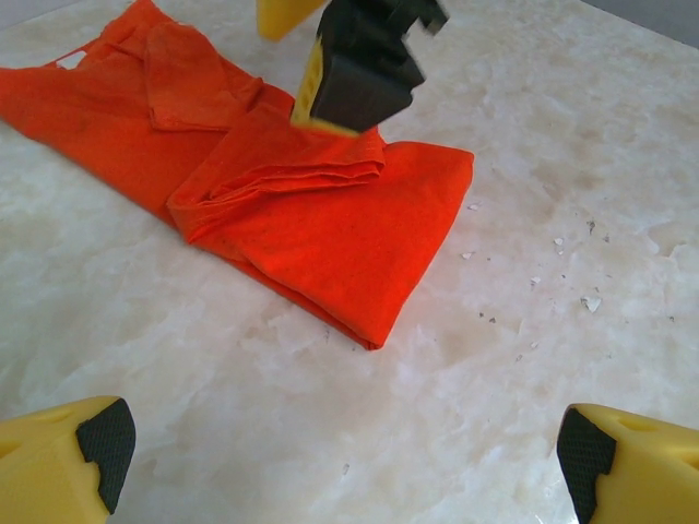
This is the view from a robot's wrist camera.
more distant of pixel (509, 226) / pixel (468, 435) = pixel (509, 226)
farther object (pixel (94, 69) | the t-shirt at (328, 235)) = pixel (94, 69)
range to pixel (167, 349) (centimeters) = 27
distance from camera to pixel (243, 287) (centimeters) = 30
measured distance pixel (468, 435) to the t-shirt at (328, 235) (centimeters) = 16
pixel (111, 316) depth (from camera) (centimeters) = 28
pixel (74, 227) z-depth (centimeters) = 31
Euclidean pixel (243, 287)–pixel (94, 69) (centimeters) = 26
